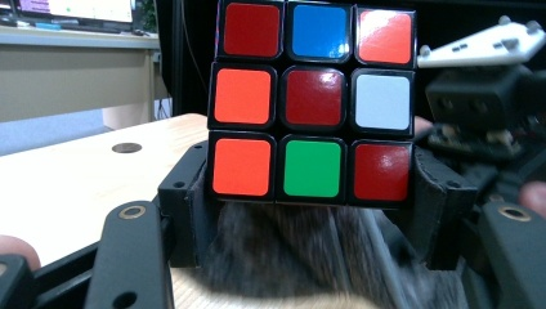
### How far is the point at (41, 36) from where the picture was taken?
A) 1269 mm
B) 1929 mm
A

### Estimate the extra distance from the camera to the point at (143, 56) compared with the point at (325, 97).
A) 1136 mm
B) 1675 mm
B

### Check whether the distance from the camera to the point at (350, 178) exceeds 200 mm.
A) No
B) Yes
A

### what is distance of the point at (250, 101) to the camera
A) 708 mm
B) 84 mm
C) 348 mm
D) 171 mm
B

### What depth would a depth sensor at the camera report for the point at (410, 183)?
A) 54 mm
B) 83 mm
B

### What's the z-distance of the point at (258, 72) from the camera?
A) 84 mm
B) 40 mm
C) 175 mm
A

